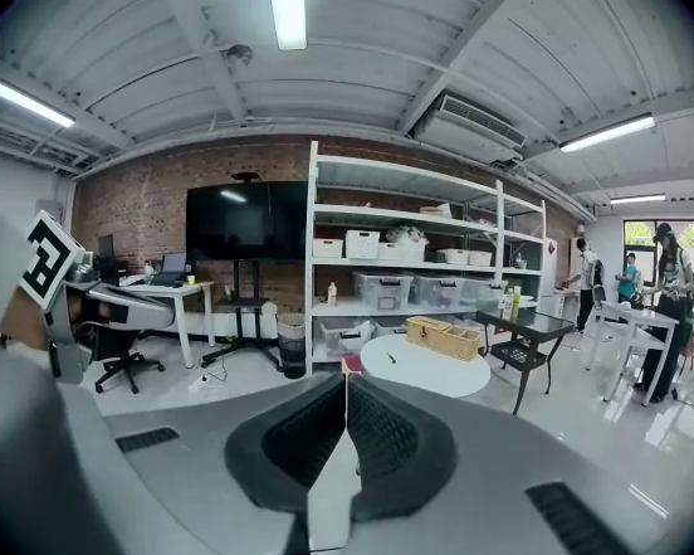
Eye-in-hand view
The distance between the lens and the knife @ (391, 360) is 0.65 m.
Of pixel (441, 353) and pixel (443, 233), the one sitting further away is pixel (443, 233).
The camera is separated from pixel (279, 140) by 1.98 m.
Pixel (381, 354) appears at a camera distance of 0.70 m.
